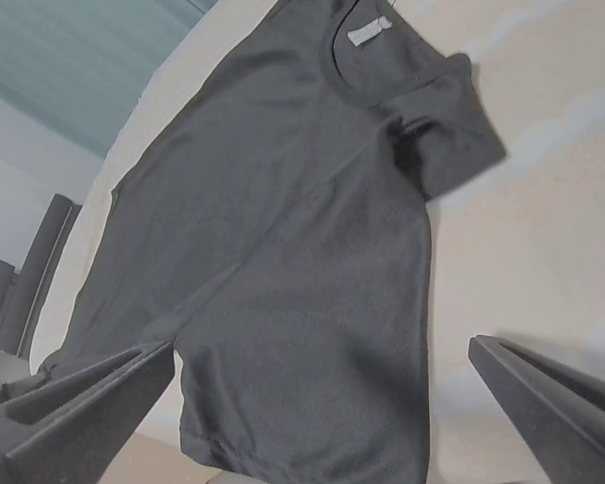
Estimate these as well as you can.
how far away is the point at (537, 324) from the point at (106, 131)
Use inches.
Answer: About 107.3 inches
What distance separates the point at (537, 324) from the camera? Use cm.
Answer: About 9.1 centimetres
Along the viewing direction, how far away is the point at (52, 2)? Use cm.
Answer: About 122.4 centimetres
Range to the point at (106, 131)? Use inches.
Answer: About 84.8 inches
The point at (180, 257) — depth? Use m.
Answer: About 0.287 metres
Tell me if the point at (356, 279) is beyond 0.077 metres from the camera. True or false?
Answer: True
